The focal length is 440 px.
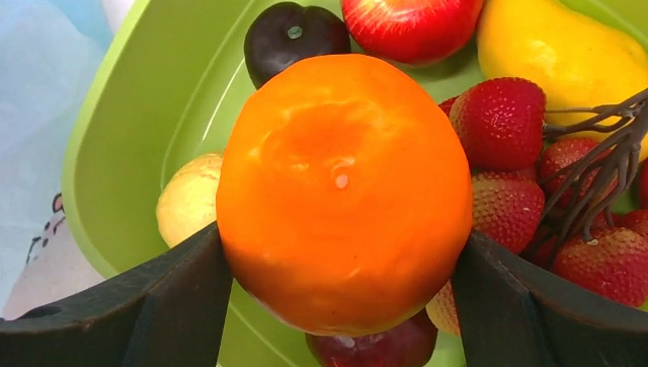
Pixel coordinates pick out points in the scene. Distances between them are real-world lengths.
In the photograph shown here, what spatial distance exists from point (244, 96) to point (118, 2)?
0.13 meters

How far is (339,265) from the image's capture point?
10.7 cm

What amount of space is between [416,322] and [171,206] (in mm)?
144

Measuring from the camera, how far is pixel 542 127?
0.17 m

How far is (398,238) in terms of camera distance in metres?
0.11

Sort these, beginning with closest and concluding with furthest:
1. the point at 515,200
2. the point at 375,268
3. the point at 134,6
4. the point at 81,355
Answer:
the point at 81,355
the point at 375,268
the point at 515,200
the point at 134,6

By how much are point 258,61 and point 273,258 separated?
157mm

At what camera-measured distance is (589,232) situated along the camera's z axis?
18.1cm

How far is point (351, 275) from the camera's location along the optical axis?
0.352 ft

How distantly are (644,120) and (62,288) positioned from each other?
0.38 meters

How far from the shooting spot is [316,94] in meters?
0.11

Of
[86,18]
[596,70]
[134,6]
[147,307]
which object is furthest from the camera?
[86,18]

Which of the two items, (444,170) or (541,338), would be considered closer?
(541,338)

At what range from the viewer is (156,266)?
4.02 inches

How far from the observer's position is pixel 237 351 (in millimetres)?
243

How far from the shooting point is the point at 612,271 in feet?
0.55

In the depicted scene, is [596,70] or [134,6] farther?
[134,6]

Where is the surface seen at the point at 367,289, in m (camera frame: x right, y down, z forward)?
(0.011, 0.026, 0.109)

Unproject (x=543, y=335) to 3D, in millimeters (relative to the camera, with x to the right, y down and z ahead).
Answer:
(39, 27, 76)

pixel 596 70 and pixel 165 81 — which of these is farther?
pixel 165 81

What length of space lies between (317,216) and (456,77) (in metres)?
0.20

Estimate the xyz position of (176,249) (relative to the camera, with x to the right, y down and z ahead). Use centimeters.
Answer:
(-3.7, 1.7, 11.5)

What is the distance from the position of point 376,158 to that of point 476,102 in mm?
89
